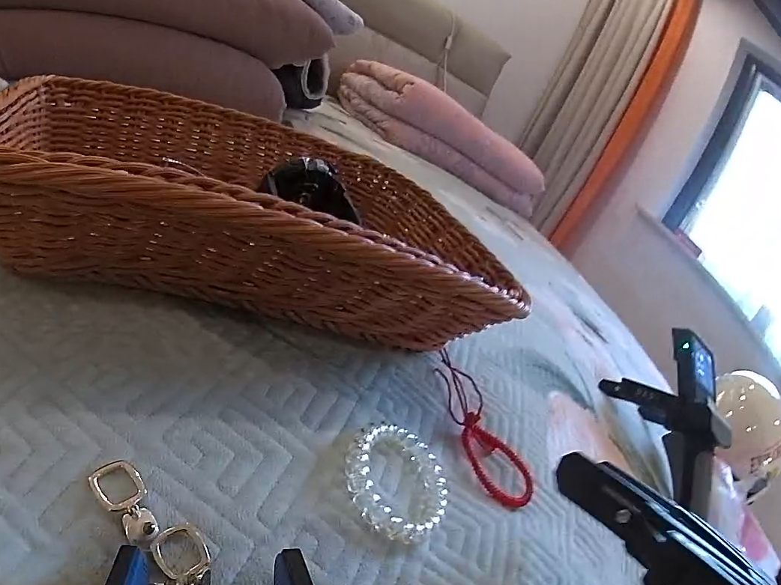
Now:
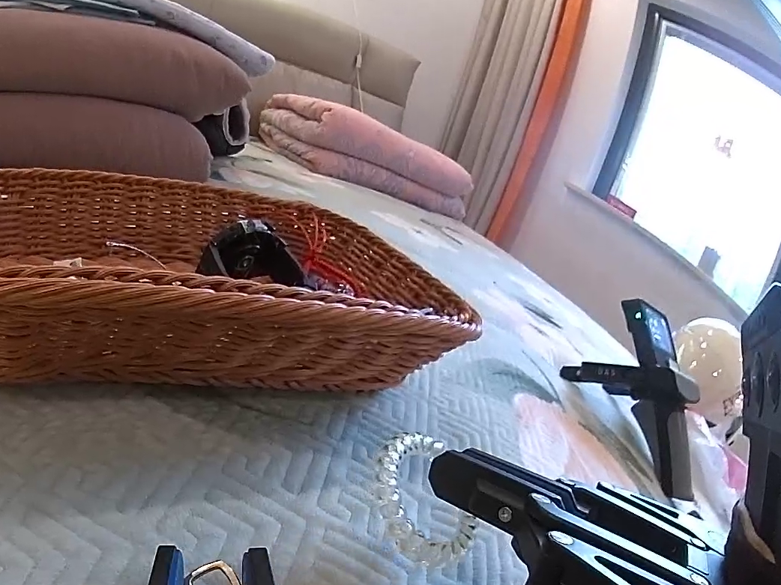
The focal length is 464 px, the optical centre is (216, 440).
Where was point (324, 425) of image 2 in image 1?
[354, 370]
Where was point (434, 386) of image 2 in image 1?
[472, 361]
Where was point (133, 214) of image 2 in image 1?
[195, 139]
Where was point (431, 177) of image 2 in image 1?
[503, 170]
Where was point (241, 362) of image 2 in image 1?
[280, 291]
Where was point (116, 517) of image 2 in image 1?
[124, 419]
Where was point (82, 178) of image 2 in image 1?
[148, 97]
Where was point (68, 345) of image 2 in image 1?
[107, 244]
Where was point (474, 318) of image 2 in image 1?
[523, 297]
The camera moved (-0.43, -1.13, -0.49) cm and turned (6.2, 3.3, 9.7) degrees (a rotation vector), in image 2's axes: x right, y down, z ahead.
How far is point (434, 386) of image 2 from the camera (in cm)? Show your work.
In image 1: (472, 361)
Lens distortion: too large to triangulate
Depth ≈ 28.5 cm
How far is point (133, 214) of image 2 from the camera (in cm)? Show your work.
In image 1: (195, 139)
Lens distortion: too large to triangulate
Depth ≈ 28.2 cm
